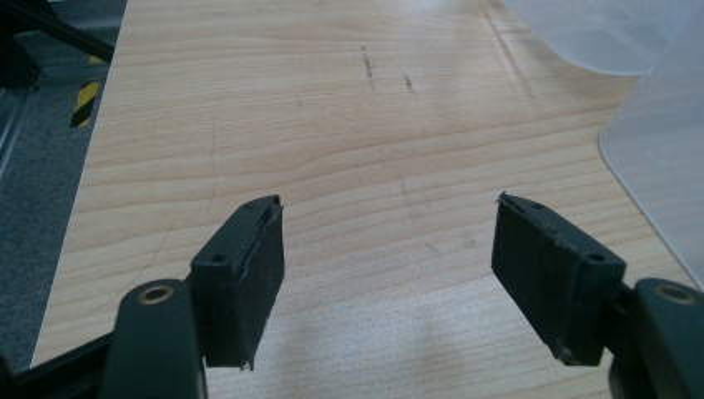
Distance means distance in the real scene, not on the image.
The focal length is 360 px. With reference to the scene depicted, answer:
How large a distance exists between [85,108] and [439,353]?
44.00 inches

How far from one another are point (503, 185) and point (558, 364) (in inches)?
3.11

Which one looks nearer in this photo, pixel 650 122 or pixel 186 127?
pixel 650 122

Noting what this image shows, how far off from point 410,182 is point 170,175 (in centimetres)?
11.4

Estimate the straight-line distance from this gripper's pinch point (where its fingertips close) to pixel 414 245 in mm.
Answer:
45

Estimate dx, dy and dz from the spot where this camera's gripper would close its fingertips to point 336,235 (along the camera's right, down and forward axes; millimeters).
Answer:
(-16, 8, 42)

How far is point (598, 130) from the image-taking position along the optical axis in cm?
19.2

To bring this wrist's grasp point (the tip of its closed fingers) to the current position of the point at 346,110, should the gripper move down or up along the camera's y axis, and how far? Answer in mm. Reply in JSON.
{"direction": "up", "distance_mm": 56}

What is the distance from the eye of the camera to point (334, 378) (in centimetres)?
12.5

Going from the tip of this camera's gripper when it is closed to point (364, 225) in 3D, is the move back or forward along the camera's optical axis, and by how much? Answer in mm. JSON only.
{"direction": "forward", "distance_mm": 45}

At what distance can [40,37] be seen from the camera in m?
0.991

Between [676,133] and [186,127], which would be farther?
[186,127]

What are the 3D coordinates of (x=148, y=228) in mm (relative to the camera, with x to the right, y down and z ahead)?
(-88, 12, 155)

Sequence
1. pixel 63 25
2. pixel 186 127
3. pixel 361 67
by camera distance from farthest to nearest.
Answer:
pixel 63 25, pixel 361 67, pixel 186 127

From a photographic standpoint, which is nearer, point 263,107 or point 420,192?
point 420,192

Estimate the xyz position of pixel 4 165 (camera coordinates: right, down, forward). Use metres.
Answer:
(-0.814, -0.080, 0.837)

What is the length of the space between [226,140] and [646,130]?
0.195m

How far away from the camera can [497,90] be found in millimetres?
208

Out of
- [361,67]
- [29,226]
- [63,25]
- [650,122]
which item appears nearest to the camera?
[650,122]

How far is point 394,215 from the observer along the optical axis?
16.1cm

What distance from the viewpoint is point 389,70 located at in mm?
216

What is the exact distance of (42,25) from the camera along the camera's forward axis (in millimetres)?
856

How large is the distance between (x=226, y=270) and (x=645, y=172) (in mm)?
183

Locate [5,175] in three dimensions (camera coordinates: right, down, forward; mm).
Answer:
(-795, -56, 822)

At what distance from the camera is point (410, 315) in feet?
0.450

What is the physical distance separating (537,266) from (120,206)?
0.543ft

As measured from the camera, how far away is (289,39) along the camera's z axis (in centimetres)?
23.1
